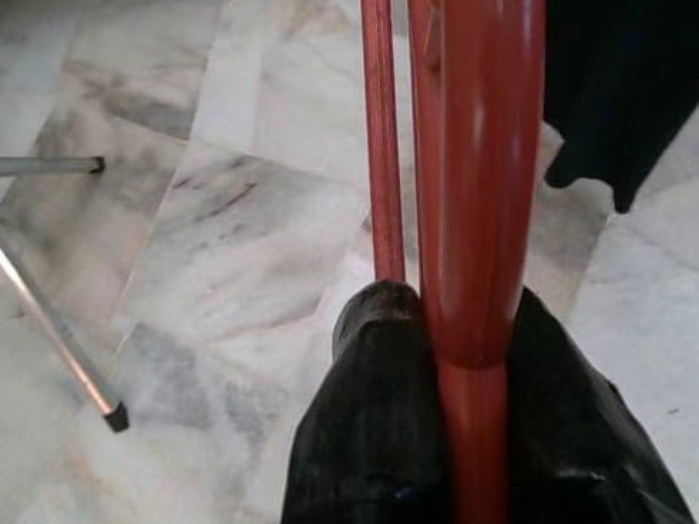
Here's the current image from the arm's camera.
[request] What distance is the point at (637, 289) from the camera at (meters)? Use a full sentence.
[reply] In camera coordinates, the point at (637, 289) has a depth of 0.742 m.
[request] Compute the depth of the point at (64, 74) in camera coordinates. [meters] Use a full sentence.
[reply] The camera is separated from the point at (64, 74) by 1.124 m.
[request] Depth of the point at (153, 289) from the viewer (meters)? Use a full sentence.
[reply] The distance from the camera to the point at (153, 289) is 0.883 m.
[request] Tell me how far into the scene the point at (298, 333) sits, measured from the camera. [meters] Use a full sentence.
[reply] By my estimate, the point at (298, 333) is 0.809 m from the camera.
